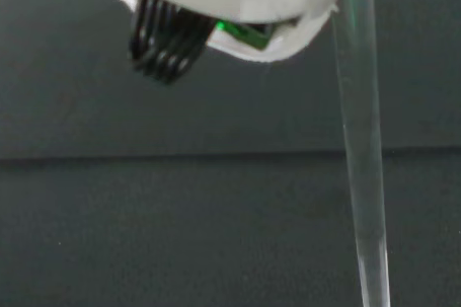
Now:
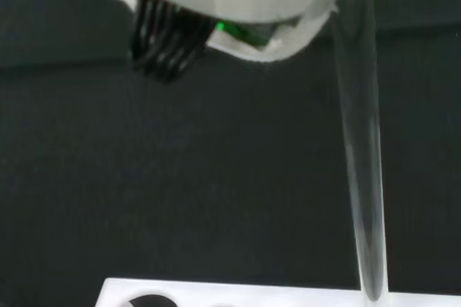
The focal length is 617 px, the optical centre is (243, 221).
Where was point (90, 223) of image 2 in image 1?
[134, 303]
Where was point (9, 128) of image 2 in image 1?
[61, 211]
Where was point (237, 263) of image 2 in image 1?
out of view
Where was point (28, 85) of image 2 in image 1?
[77, 173]
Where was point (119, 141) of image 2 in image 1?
[159, 229]
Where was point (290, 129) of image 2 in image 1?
[309, 228]
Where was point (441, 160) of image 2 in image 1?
[438, 265]
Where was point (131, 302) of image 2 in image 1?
out of view
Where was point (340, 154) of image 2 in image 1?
[352, 253]
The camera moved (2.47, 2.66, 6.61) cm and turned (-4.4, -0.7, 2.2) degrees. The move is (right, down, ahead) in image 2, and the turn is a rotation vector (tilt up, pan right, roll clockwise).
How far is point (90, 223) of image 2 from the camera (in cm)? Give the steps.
In image 1: (134, 303)
Lens distortion: small
With the camera's turn undone = (134, 303) rotated by (4.4, 0.7, -2.2) degrees = (145, 259)
Parallax in x = 145 - 90 = 55 px
Pixels from centre = 145 - 243 = -98 px
Depth = (focal length * move right - pixels from centre * move ahead) / parallax = (617 * 2.47 - (-98) * 6.61) / 55 = (1523.99 - (-647.78)) / 55 = 2171.77 / 55 = 39.5 cm
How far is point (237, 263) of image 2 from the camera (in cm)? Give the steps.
In image 1: out of view, so can't triangulate
Depth by eye ≈ 35.1 cm
